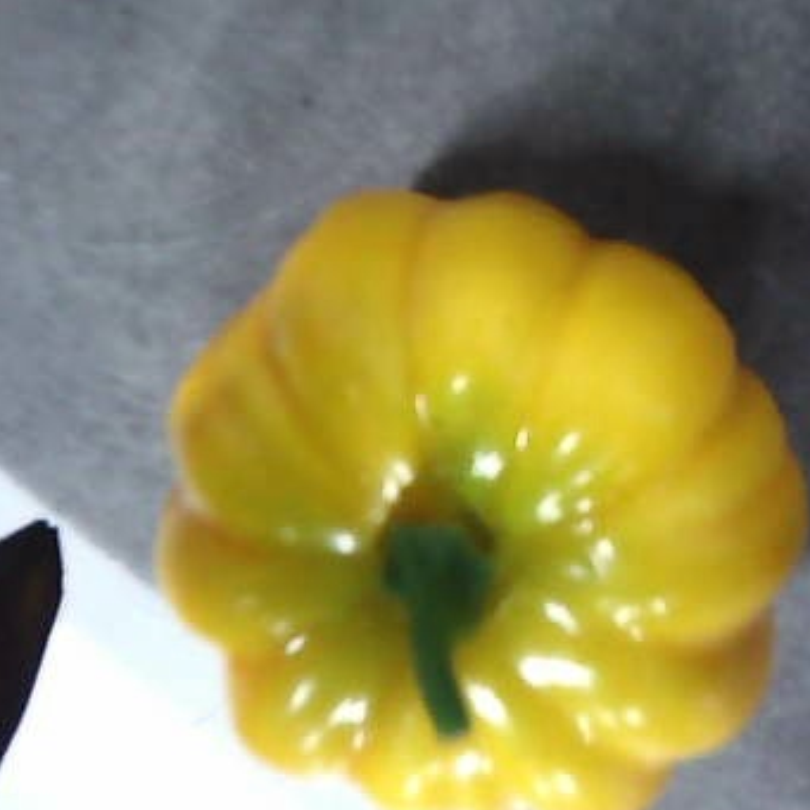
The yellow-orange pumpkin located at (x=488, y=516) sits 11.9cm from the camera.
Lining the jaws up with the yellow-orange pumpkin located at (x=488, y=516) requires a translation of 0.3cm right and 0.6cm up.
